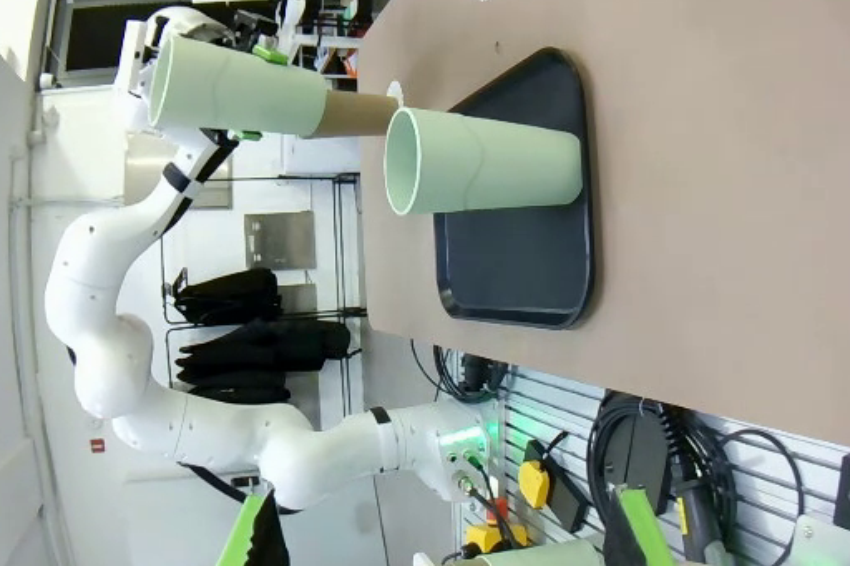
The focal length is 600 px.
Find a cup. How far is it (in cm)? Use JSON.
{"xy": [450, 161], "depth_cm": 44.1}
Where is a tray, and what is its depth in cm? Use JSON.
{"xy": [513, 266], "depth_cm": 63.4}
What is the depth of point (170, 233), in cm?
381.4
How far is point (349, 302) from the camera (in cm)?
436.9
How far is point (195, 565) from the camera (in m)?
4.035
